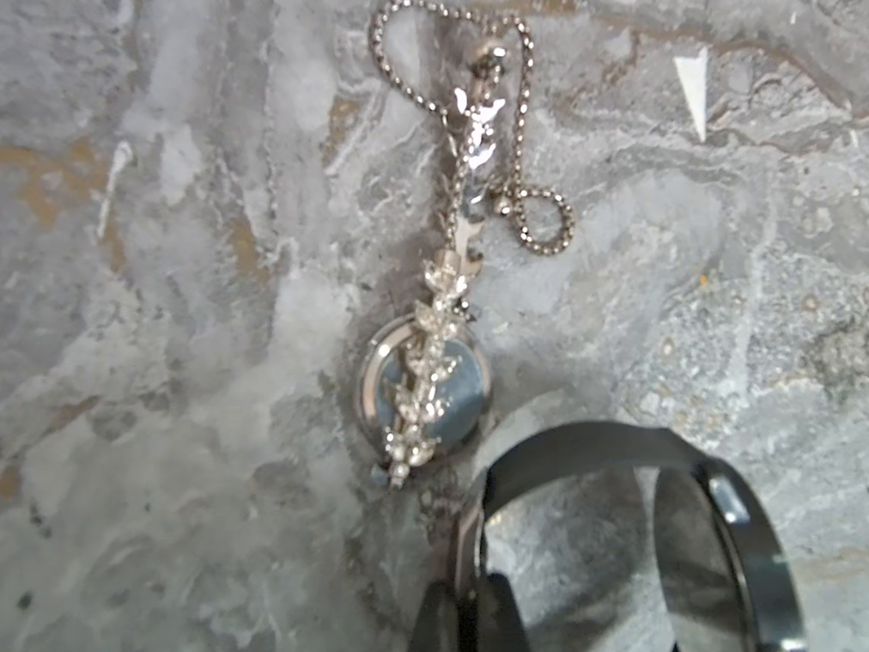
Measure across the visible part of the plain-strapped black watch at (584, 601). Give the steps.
True size ~ 5.8 cm
Edges: (423, 601), (797, 601)
Apparent size = 797 - 423 = 374 px
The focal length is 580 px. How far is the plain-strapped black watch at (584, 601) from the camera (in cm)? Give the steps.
Distance from the camera = focal length * true size / apparent size = 580 * 5.8 / 374 = 9.0 cm
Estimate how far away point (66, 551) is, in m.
0.087
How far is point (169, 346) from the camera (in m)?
0.093
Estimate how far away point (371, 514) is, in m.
0.103
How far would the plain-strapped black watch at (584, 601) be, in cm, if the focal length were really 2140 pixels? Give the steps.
Distance from the camera = focal length * true size / apparent size = 2140 * 5.8 / 374 = 33.2 cm
